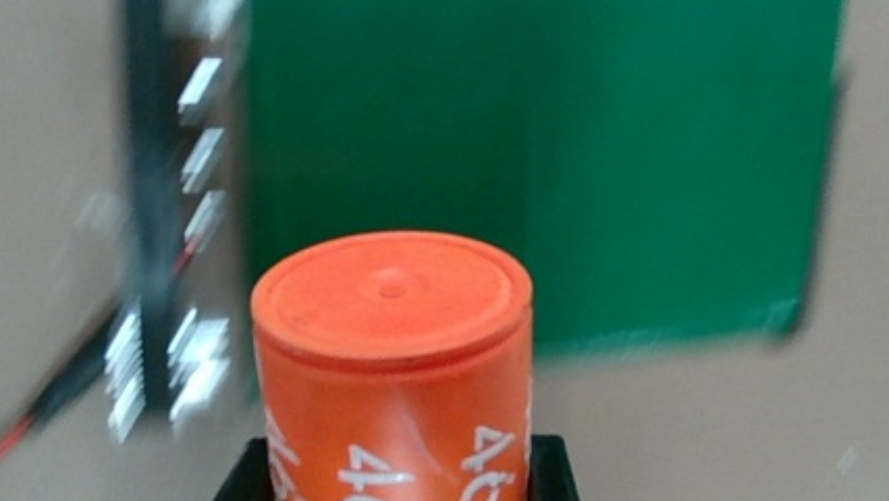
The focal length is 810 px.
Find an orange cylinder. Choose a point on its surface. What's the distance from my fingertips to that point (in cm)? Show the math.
Where the fingertips would meet: at (406, 480), depth: about 16.4 cm
Orange cylinder: at (393, 333), depth: about 11.6 cm
Forward = object depth - fingertip depth = 11.6 - 16.4 = -4.8 cm
Right of the fingertips: about 0.1 cm
Down from the fingertips: about -3.9 cm
Straight-line distance = sqrt(forward^2 + right^2 + down^2) = sqrt((-4.8)^2 + 0.1^2 + (-3.9)^2) = 6.2 cm
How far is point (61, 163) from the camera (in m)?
0.221
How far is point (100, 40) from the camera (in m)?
0.216
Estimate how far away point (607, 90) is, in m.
0.189
